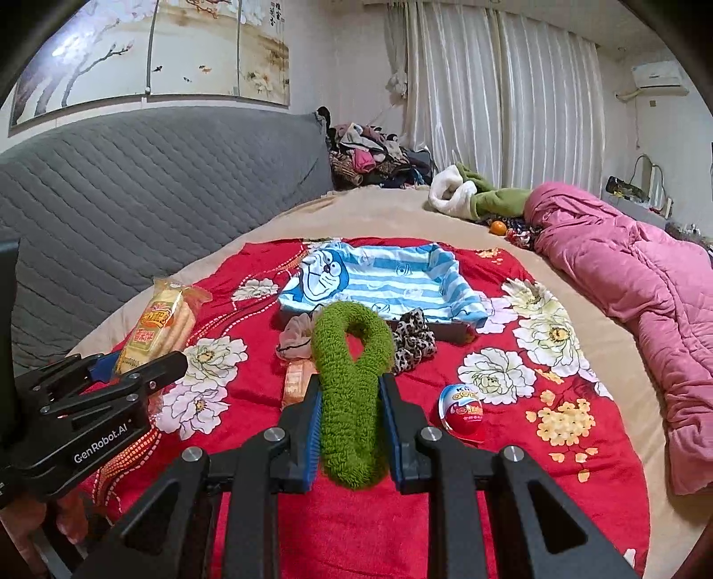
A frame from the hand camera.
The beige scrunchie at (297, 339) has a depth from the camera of 0.370 meters.
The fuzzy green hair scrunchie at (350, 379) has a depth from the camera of 0.108 meters.
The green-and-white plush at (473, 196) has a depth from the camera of 0.981 meters.
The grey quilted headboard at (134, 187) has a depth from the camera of 0.542 meters.
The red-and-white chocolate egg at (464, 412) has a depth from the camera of 0.249 meters.
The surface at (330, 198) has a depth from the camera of 1.359 meters.
